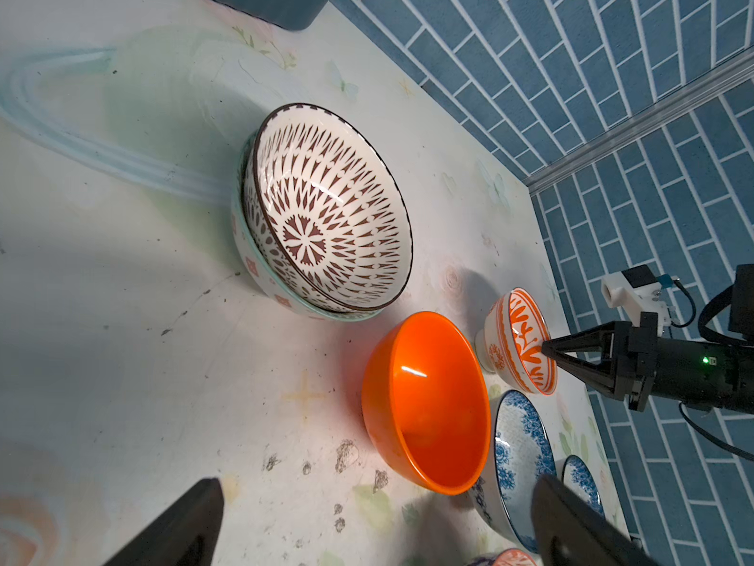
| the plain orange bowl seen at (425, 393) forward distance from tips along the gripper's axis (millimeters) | 138 |
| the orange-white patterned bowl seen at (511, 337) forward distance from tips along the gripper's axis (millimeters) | 210 |
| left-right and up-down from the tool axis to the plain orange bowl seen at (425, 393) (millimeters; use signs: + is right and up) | [40, -93] |
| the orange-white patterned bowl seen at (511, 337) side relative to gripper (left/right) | right |
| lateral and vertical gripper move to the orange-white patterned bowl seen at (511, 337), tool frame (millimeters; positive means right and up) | [137, -91] |
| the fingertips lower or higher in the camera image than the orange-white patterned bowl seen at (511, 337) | lower |
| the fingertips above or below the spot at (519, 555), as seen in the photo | above |
